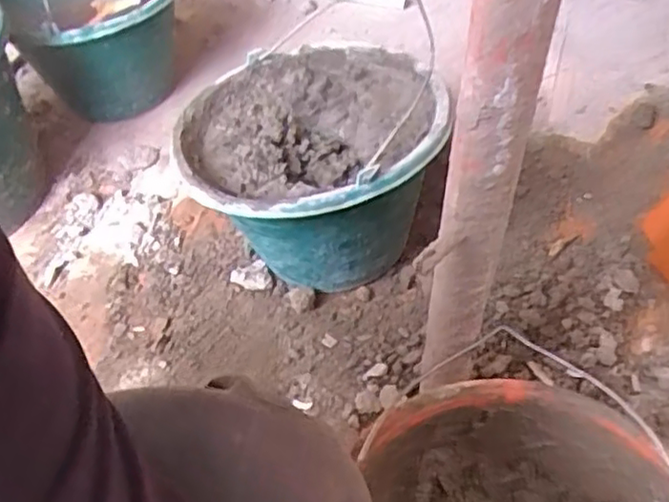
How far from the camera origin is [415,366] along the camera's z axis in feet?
2.12

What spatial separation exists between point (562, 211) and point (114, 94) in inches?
24.58

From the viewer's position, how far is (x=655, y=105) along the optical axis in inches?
35.31

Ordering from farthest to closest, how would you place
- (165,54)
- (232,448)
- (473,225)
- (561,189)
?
(165,54)
(561,189)
(473,225)
(232,448)

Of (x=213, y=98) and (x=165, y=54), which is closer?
(x=213, y=98)

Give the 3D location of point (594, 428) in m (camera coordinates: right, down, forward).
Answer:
(0.167, 0.114, 0.434)

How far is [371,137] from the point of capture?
698 mm

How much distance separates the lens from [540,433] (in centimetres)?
46.1

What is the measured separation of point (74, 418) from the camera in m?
0.17

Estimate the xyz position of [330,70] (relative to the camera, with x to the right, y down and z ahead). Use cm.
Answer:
(-0.4, -19.9, 74.4)

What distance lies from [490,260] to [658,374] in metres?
0.28

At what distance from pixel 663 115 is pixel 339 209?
0.56 metres

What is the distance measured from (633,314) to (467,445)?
0.31m

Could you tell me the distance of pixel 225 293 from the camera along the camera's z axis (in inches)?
29.39

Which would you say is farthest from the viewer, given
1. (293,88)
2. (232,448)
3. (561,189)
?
(561,189)

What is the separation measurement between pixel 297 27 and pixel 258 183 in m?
0.59

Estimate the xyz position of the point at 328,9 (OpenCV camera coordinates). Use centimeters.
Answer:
(-0.9, -38.6, 107.7)

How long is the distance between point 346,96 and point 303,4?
483mm

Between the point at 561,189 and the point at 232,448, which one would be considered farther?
the point at 561,189

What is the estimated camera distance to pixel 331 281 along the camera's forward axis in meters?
0.70

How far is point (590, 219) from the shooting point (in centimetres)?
77.9

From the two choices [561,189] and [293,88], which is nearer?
[293,88]

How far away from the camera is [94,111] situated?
3.196 ft
